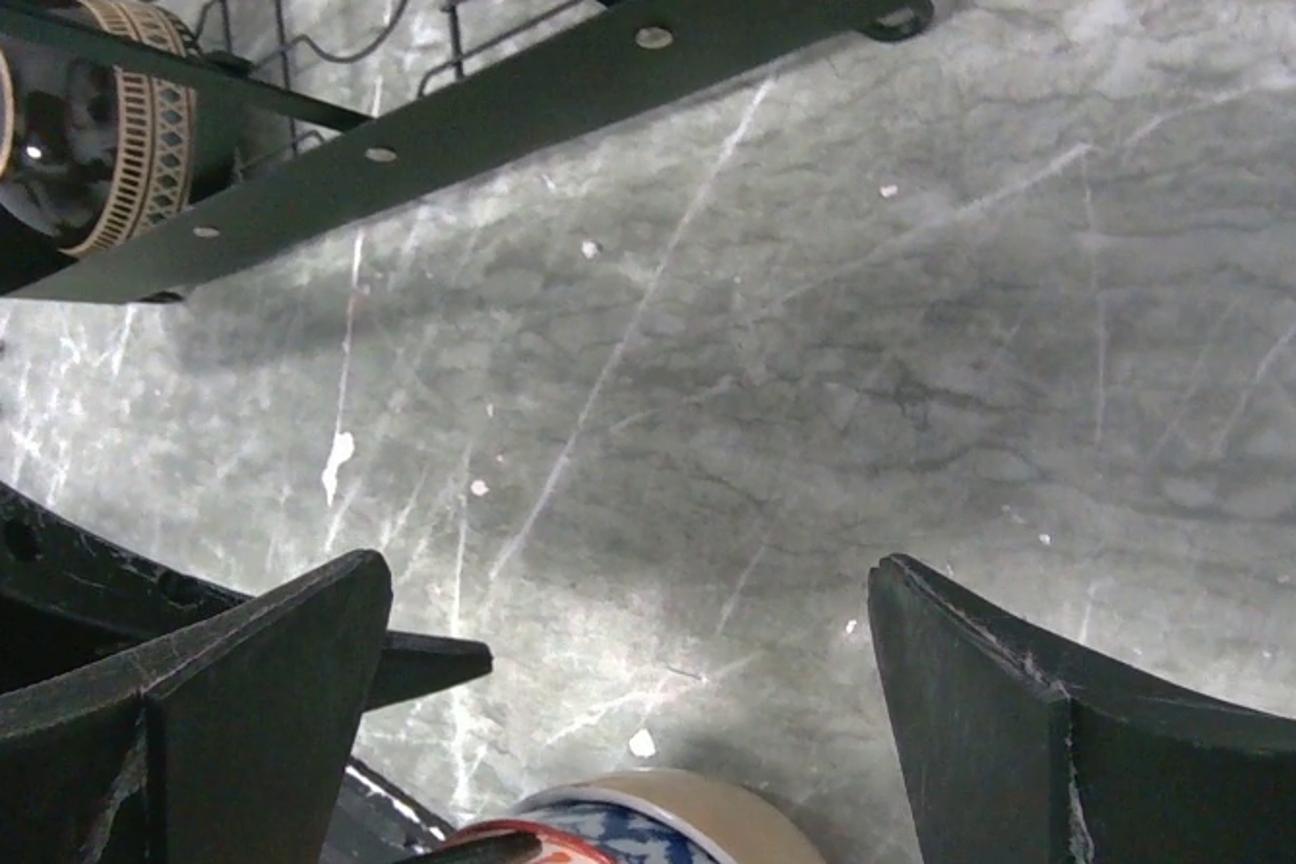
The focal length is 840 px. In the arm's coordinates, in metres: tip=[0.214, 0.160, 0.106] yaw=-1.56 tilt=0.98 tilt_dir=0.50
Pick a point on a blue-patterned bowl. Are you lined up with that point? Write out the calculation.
Blue-patterned bowl: pixel (648, 847)
Spot straight below the gripper: (846, 516)
Gap right in the picture ≈ -0.018 m
Gap up in the picture ≈ -0.069 m
Picture right, in the arm's axes = (cos(yaw), sin(yaw)) = (cos(-1.56), sin(-1.56)) = (0.011, -1.000)
Picture up, in the arm's axes = (-sin(yaw), cos(yaw)) = (1.000, 0.011)
Move = gap right × picture right + gap up × picture up = -0.018 × (0.011, -1.000) + (-0.069) × (1.000, 0.011) = (-0.069, 0.017) m
Goal = tip + move = (0.214, 0.160) + (-0.069, 0.017) = (0.145, 0.177) m
Length of the move = √((-0.069)² + 0.017²) = 0.071 m
Lined up (within 0.02 m)? 0.071 ≥ 0.02, so no
